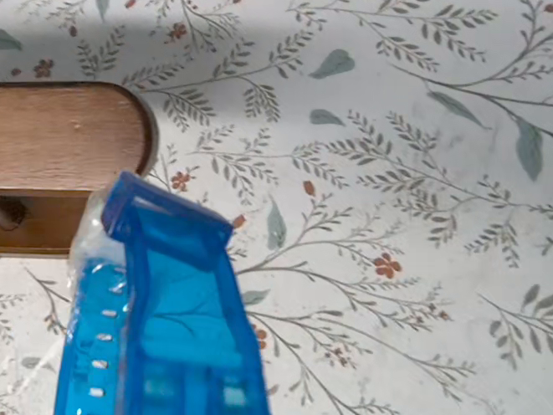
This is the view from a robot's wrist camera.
The surface at 429,246 and the blue watch at 156,344 sit about 0.310 meters from each other.
The real-world distance between the surface at 121,79 and the surface at 479,102 is approximately 0.250 meters.
From where the picture was taken, the blue watch at 156,344 is about 0.083 meters away.
Comparing how far the surface at 208,308 and the surface at 479,102 are from the camera, the farther is the surface at 479,102.
Between the surface at 208,308 and the surface at 12,85, the distance is 0.185 meters.
Of the surface at 12,85 and the surface at 429,246, the shallower in depth is the surface at 12,85.
The depth at the surface at 518,388 is 0.353 meters.
